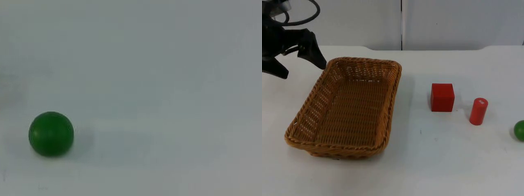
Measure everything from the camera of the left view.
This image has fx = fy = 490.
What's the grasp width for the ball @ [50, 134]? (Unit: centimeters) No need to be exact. It's about 4 cm across.
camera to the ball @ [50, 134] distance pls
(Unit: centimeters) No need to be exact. Maybe 45 cm.
